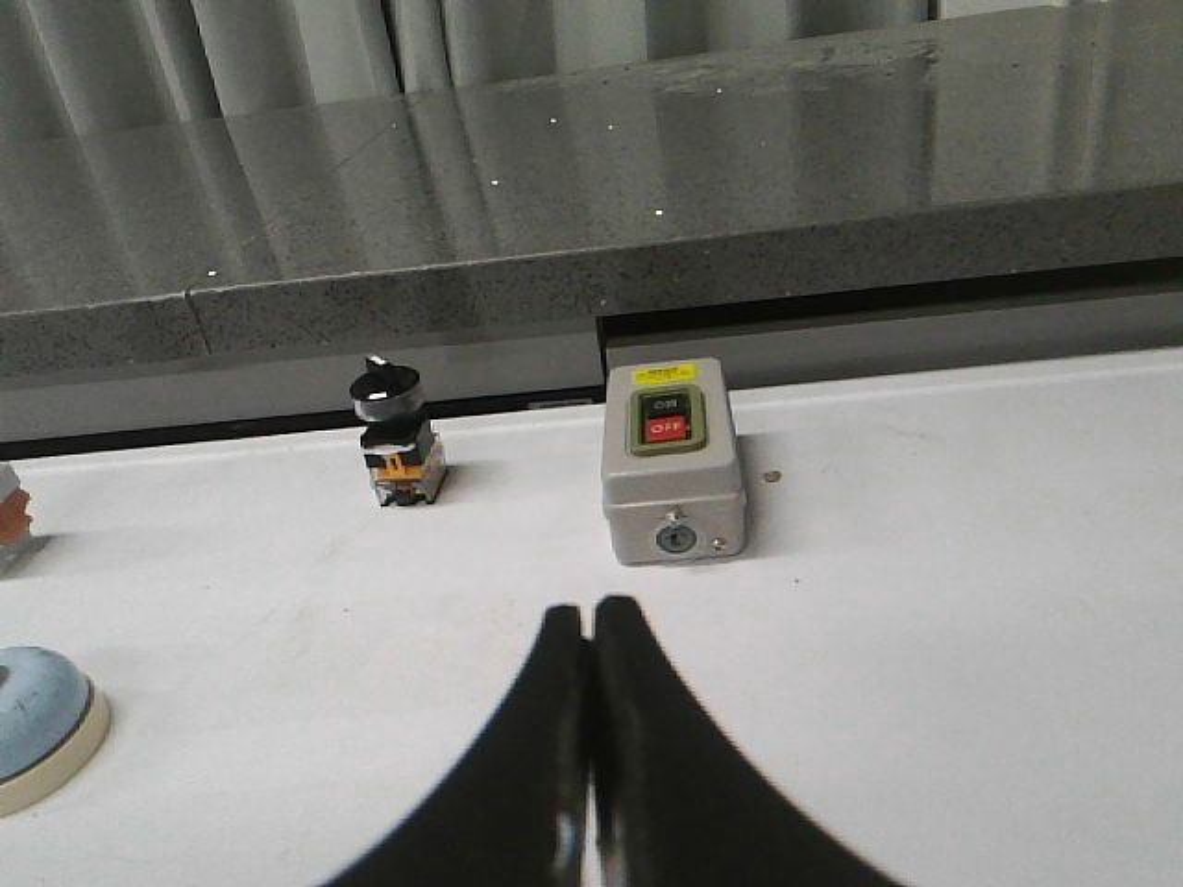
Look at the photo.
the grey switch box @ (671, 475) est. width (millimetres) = 56
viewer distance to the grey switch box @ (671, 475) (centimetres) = 37.0
